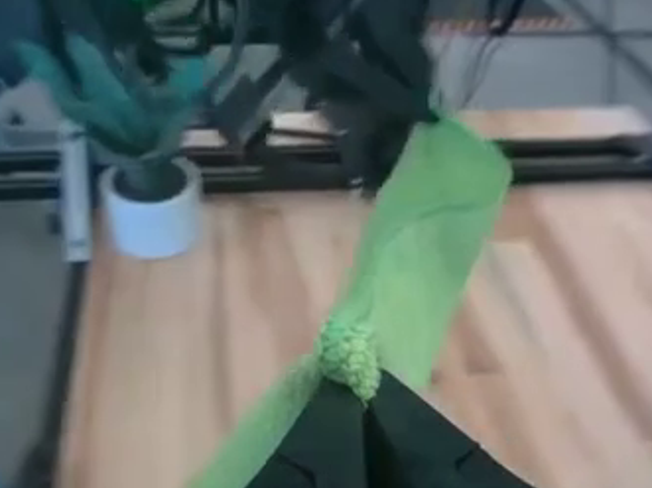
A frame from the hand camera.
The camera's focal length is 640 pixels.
closest to cam between the surface at (192,408) and the surface at (142,276)?

The surface at (192,408) is nearer the lens.

Camera-to-surface at (651,201) range?

Estimated at 864 mm.

i need the depth for the surface at (503,445)

Maybe 561 mm.

Which has the larger depth value, the surface at (414,71) or the surface at (150,404)?

The surface at (150,404) is further away.

Let me know the depth of the surface at (599,437).

The surface at (599,437) sits about 576 mm away.

Any idea how far the surface at (599,437) is from the surface at (150,404)?

Best guess: 402 mm.

Distance from the surface at (503,445) to the surface at (414,71)?

It comes to 344 mm.

